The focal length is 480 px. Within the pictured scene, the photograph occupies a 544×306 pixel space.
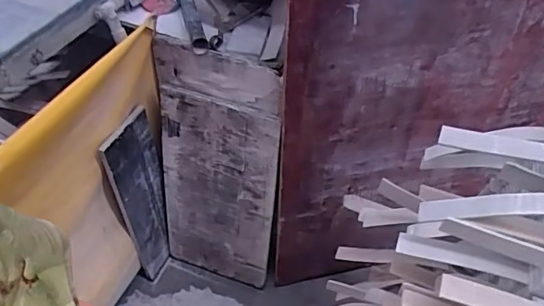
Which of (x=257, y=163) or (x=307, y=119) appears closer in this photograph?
(x=307, y=119)

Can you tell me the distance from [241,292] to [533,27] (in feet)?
3.436

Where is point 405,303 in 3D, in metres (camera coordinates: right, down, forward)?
(0.207, 0.233, 0.750)

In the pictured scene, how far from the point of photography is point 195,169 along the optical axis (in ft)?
4.121

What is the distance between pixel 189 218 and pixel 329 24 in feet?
2.311

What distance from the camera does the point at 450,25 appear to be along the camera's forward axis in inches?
40.82

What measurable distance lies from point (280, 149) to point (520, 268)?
56.2cm

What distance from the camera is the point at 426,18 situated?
1.019 meters

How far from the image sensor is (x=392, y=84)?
3.575ft

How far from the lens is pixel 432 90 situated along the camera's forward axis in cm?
112.5

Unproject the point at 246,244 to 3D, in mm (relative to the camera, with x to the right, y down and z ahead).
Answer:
(-71, 253, 1346)

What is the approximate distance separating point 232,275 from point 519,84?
93.7 centimetres

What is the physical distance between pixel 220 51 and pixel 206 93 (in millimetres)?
114

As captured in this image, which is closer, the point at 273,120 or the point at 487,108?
the point at 273,120

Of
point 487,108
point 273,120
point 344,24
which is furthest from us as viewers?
point 487,108

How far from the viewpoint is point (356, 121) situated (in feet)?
3.734

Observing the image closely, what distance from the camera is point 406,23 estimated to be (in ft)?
3.343

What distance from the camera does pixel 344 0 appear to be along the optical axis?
3.082ft

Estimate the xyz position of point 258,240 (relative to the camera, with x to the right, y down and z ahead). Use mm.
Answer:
(-36, 238, 1325)

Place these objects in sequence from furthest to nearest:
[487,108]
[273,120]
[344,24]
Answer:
[487,108] → [273,120] → [344,24]

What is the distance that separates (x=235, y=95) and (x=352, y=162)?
338mm

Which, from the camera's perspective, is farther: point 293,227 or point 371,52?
point 293,227

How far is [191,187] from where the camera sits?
51.05 inches
